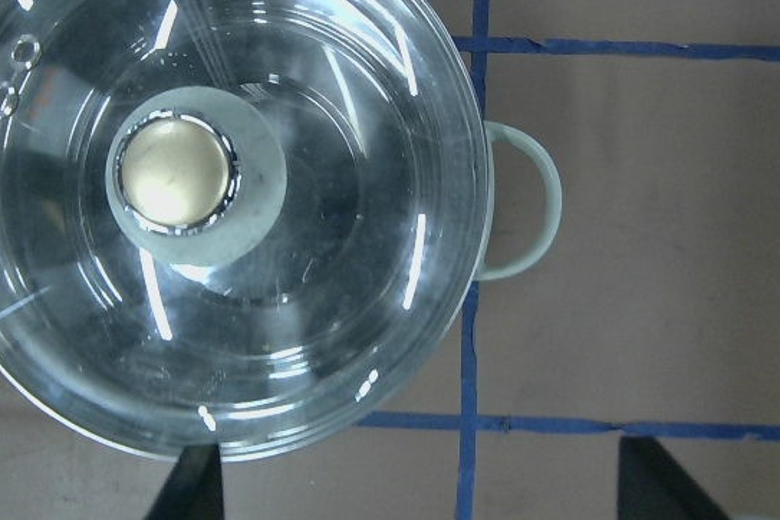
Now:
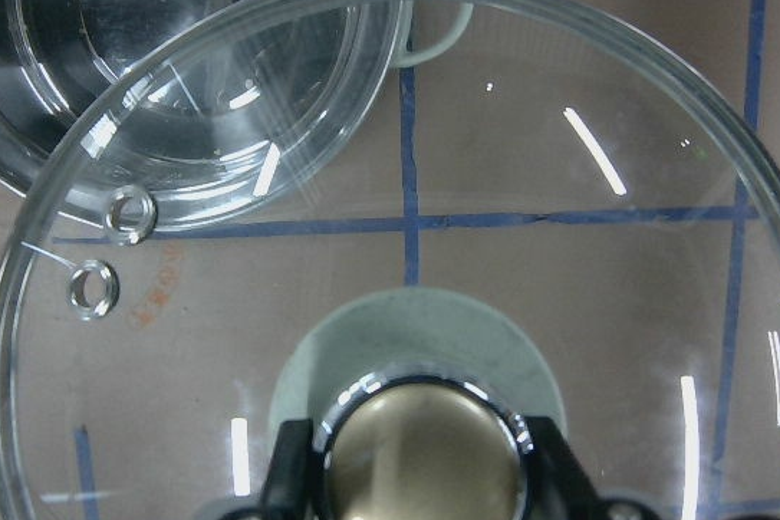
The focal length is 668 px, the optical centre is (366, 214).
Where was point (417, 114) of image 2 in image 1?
[481, 303]
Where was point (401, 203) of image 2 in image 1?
[458, 398]
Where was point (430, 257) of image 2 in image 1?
[487, 464]
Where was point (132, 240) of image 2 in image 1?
moved
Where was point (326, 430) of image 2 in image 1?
moved
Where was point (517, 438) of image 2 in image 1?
moved
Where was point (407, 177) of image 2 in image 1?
[466, 371]
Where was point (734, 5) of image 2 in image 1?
out of view
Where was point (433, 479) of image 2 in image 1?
out of view
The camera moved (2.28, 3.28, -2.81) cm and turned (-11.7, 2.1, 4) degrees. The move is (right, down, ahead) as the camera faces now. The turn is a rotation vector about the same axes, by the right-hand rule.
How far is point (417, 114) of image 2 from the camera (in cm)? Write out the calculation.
Match in image 1: (481, 303)
Lens distortion: small
With the camera's turn undone = (481, 303) rotated by (11.7, -2.1, -4) degrees = (456, 159)
Disparity in y = 159 - 114 = 45 px
Pixels from centre = 159 - 214 = -55 px
Depth = (focal length · move down - pixels from centre · move ahead) / disparity = (668 · 3.28 - (-55) · (-2.81)) / 45 = (2191.04 - 154.55) / 45 = 2036.49 / 45 = 45.3 cm
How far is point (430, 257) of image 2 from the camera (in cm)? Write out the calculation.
Match in image 1: (487, 464)
Lens distortion: small
With the camera's turn undone = (487, 464) rotated by (11.7, -2.1, -4) degrees = (468, 309)
Disparity in y = 309 - 257 = 52 px
Pixels from centre = 309 - 214 = 95 px
Depth = (focal length · move down - pixels from centre · move ahead) / disparity = (668 · 3.28 - 95 · (-2.81)) / 52 = (2191.04 - (-266.95)) / 52 = 2457.99 / 52 = 47.3 cm
